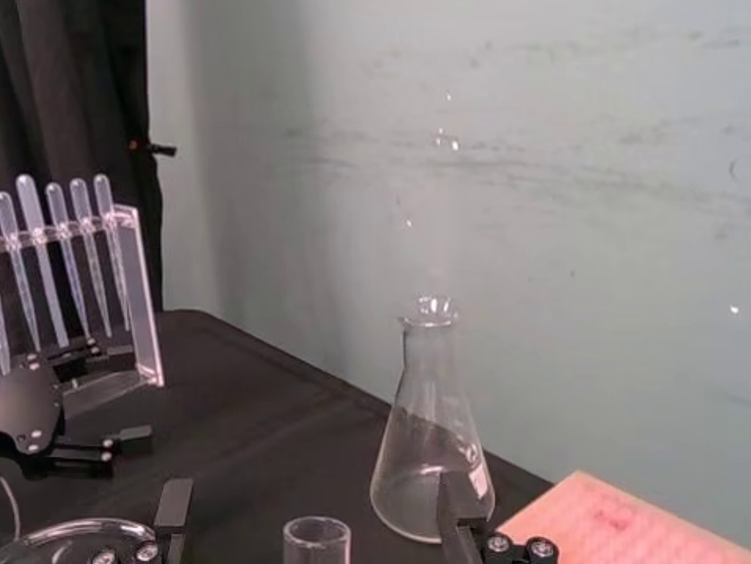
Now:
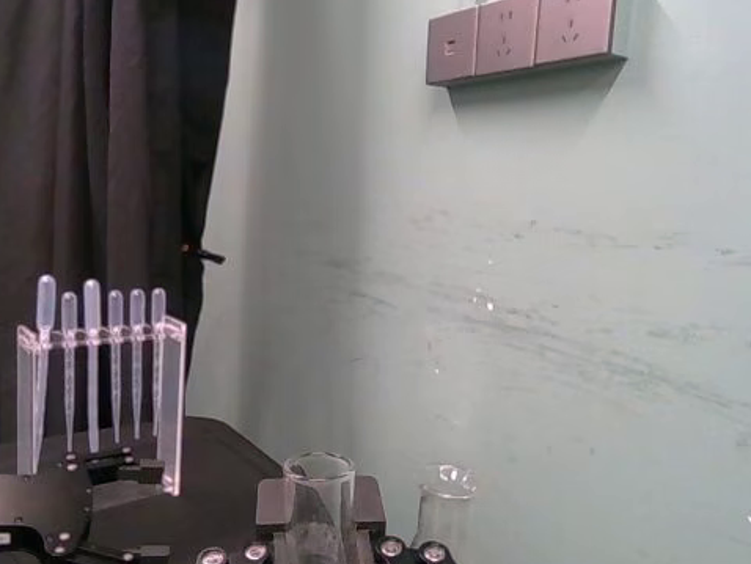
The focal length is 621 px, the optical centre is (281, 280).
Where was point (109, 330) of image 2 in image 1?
[54, 227]
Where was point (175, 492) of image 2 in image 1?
[159, 383]
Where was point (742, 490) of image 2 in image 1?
[722, 282]
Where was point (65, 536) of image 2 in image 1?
[37, 434]
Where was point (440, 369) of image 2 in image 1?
[412, 221]
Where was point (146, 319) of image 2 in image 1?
[93, 211]
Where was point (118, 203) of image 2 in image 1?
[46, 100]
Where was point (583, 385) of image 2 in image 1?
[558, 208]
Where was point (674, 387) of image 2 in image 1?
[650, 192]
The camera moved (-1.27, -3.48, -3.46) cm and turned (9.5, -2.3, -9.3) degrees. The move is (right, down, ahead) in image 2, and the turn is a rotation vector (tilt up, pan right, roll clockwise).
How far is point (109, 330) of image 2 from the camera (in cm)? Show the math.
Same point in image 1: (54, 227)
Lens distortion: small
Without the rotation = (54, 227) rotated by (-9.5, 2.3, 9.3) degrees = (86, 296)
Disparity in y = 296 - 330 = -34 px
Pixels from centre = 296 - 280 = 16 px
Depth = (focal length * move down - pixels from centre * move ahead) / disparity = (621 * (-3.48) - 16 * (-3.46)) / (-34) = (-2161.08 - (-55.36)) / (-34) = -2105.72 / (-34) = 61.9 cm
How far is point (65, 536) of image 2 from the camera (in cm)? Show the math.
Same point in image 1: (37, 434)
Lens distortion: small
Without the rotation = (37, 434) rotated by (-9.5, 2.3, 9.3) degrees = (23, 503)
Disparity in x = 23 - 65 = -42 px
Pixels from centre = 23 - 281 = -258 px
Depth = (focal length * move right - pixels from centre * move ahead) / disparity = (621 * (-1.27) - (-258) * (-3.46)) / (-42) = (-788.67 - 892.68) / (-42) = -1681.35 / (-42) = 40.0 cm
